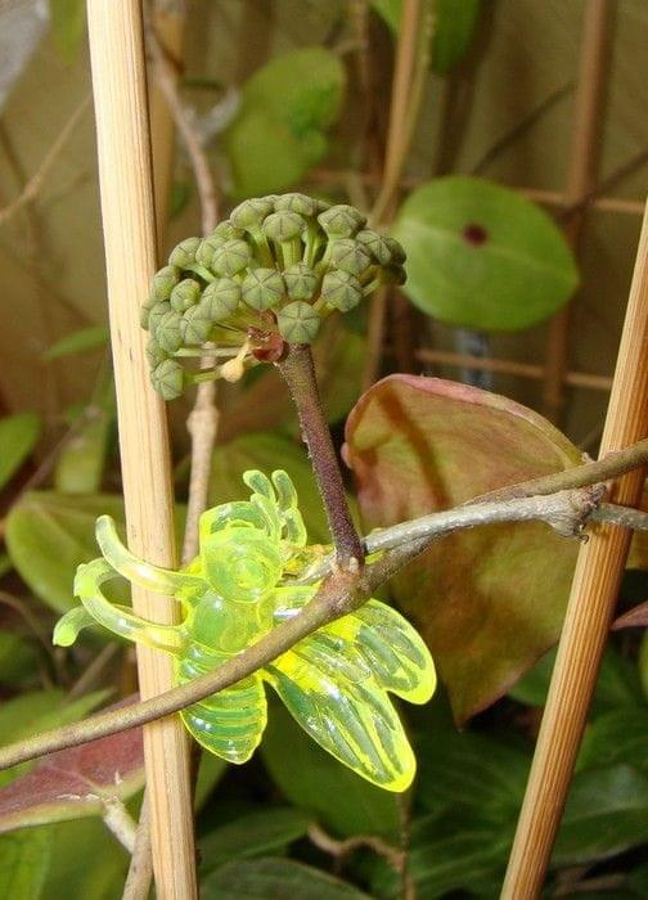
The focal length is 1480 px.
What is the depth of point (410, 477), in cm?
22.3
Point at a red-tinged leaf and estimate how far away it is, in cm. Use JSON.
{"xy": [476, 566], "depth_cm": 22.6}
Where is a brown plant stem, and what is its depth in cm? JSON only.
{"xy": [320, 451], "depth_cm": 16.4}
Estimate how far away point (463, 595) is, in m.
0.227
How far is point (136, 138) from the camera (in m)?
0.174
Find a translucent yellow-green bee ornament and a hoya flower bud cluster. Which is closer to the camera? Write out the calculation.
Translucent yellow-green bee ornament: at (244, 615), depth ~ 17.8 cm
Hoya flower bud cluster: at (260, 287), depth ~ 15.5 cm
Depths: 15.5 < 17.8
Answer: hoya flower bud cluster
